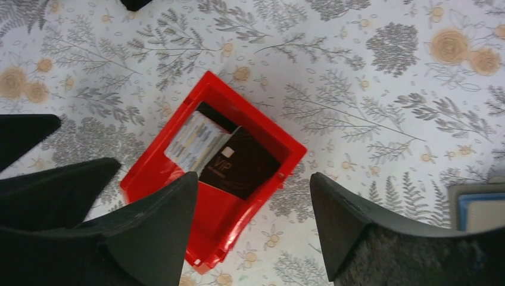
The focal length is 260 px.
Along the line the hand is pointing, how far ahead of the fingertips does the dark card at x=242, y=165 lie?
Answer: 2.7 inches in the pointing direction.
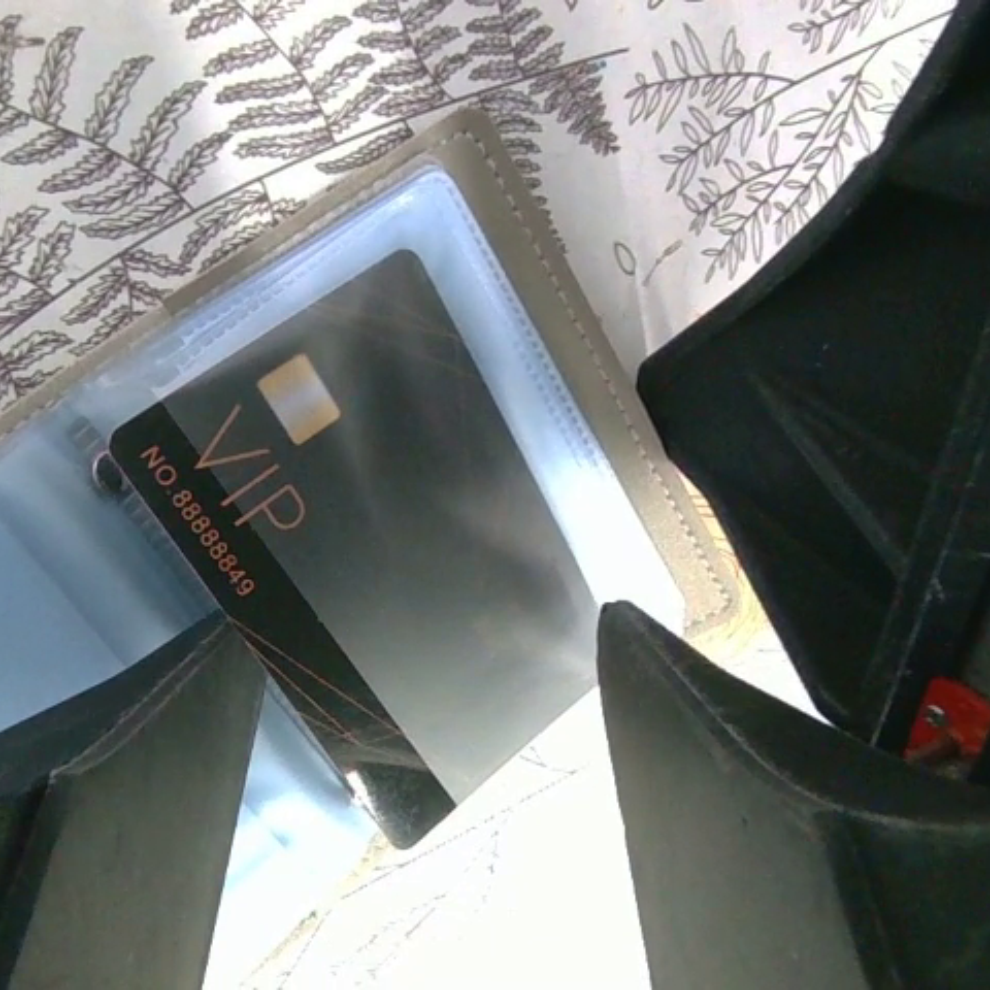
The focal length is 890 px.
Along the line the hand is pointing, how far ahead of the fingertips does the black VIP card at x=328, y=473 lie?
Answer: 0.3 inches in the pointing direction.
